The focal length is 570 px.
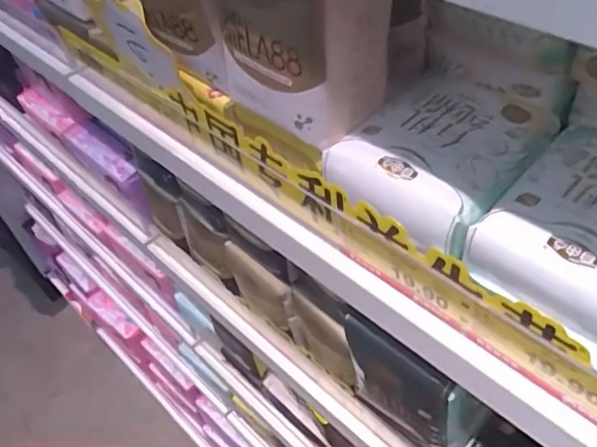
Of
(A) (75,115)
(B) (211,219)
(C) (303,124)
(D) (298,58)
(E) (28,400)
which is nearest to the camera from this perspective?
(D) (298,58)

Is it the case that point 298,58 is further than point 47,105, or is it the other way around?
point 47,105

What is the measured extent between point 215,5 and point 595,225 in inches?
9.45

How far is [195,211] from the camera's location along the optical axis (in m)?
0.607

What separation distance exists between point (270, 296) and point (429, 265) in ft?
0.867

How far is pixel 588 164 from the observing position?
28.1cm

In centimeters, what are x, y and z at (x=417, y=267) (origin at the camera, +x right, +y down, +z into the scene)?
(6.7, 2.4, 31.5)

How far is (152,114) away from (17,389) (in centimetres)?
163.3

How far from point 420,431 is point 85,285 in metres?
1.159

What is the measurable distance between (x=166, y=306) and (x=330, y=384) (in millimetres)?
474

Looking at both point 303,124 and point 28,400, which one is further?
point 28,400

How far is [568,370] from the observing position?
26.7cm

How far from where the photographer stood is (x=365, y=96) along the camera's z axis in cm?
33.2

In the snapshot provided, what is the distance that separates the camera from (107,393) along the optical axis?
172.6cm

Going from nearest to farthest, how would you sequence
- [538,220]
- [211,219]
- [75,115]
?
[538,220] → [211,219] → [75,115]

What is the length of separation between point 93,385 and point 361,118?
1634mm

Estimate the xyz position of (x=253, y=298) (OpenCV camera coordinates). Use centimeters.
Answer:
(-4.3, 7.4, 57.2)

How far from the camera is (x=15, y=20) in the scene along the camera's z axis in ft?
2.201

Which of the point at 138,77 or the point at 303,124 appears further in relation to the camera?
the point at 138,77

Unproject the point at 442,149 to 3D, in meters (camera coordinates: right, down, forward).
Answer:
(0.079, -0.041, 0.307)

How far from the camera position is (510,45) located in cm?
30.8

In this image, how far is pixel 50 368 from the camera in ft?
5.877

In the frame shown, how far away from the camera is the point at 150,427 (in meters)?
1.709
